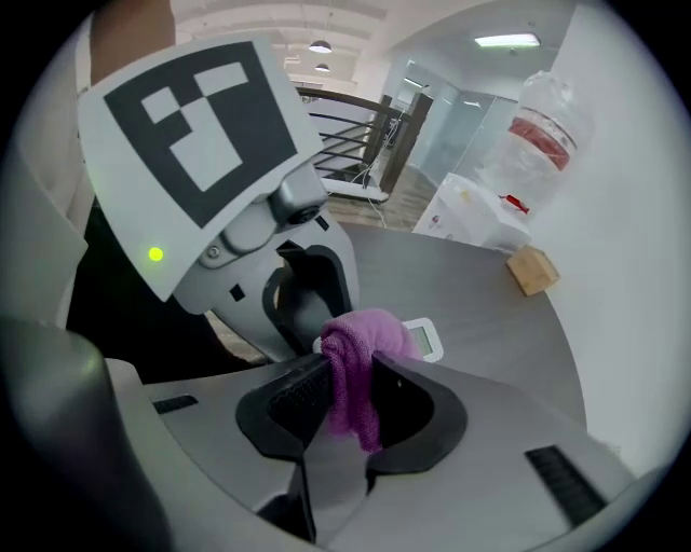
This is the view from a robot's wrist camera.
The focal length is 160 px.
<question>Range to the spot at pixel (357, 299), in centimetres?</question>
<answer>15.6 cm</answer>
<question>Is the spot at pixel (454, 207) farther from the camera than the spot at pixel (279, 230)? Return a boolean.</question>
<answer>True</answer>
<question>Roughly how far is the spot at pixel (357, 299) from the purple cloth at pixel (365, 343) in the actual scene, in centimetres?</question>
<answer>7.4 cm</answer>
<question>What depth does the camera see the purple cloth at pixel (365, 343) at, in centimetres?</question>
<answer>8.3 cm</answer>
<question>distance the spot at pixel (209, 279) and the spot at pixel (356, 234)
Answer in centimetres.</question>
<answer>21.6 cm</answer>
<question>Please tell me the depth of the spot at pixel (333, 383) as seen from the camera. Answer in centimetres.</question>
<answer>7.7 cm</answer>
<question>Work out how far the spot at pixel (450, 352) is from the camera's viewpoint. Answer in centimetres.</question>
<answer>17.8 cm</answer>
<question>Distance between the spot at pixel (333, 383) and the spot at pixel (454, 207) please
Answer in centimetres.</question>
<answer>60.7 cm</answer>
